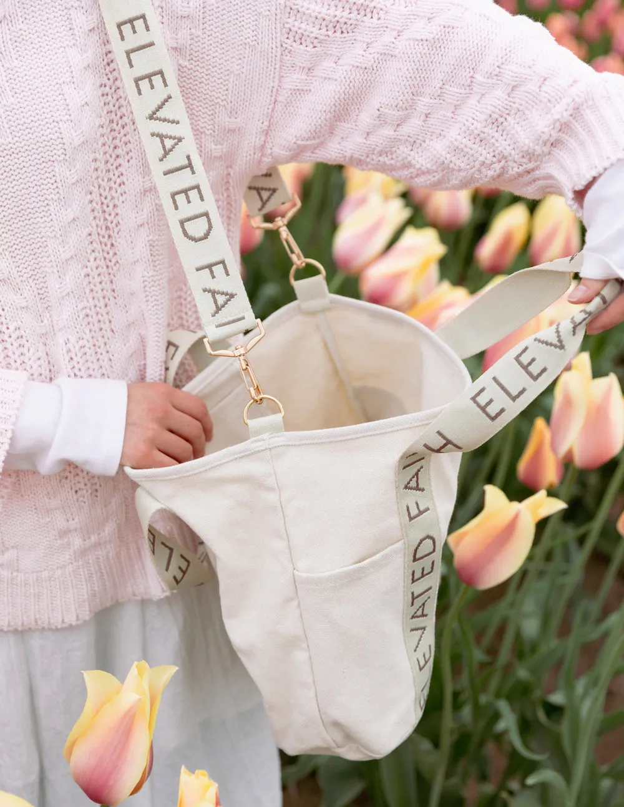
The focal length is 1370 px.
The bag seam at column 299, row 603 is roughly three millimetres across.
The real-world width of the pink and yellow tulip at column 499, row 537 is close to fifty-six millimetres.
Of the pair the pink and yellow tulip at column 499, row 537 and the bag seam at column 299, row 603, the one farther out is the pink and yellow tulip.
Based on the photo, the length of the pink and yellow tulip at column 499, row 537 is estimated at one hundred five millimetres.
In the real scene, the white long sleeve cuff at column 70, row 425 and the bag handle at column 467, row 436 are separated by two hundred ninety-three millimetres, point to point.
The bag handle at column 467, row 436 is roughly thirty-six millimetres across.
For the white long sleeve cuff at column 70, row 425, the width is ninety-one millimetres.
